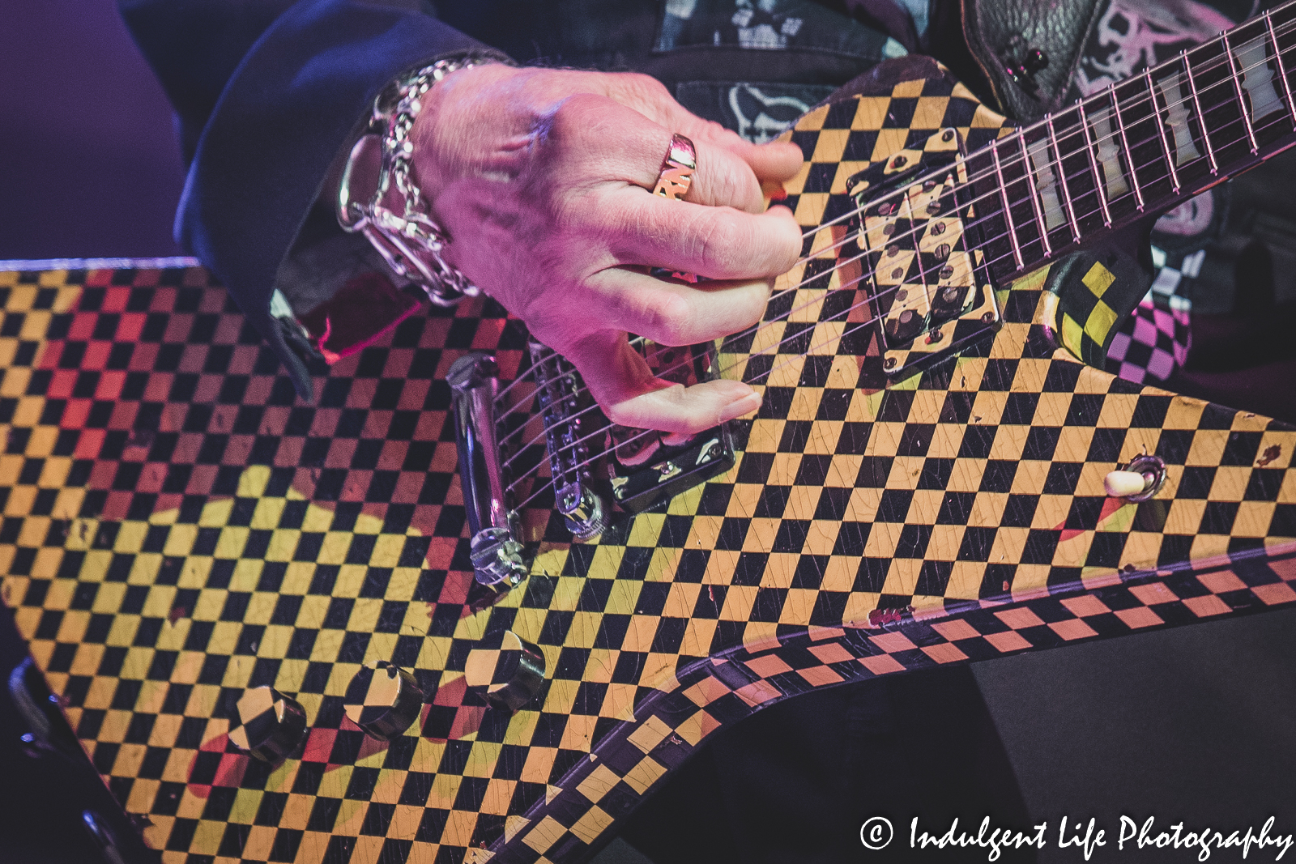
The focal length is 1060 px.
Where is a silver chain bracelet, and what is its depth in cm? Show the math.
Location: (389, 168)
Endpoints: (389, 84), (433, 302)
Span in the image = sqrt((433 - 389)^2 + (302 - 84)^2) = 222 px
Actual span: about 8.0 cm
Depth = focal length * actual span / span in the image = 1060 * 8.0 / 222 = 38.2 cm
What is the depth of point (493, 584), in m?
0.360
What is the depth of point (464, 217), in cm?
35.6
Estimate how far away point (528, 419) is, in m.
0.374
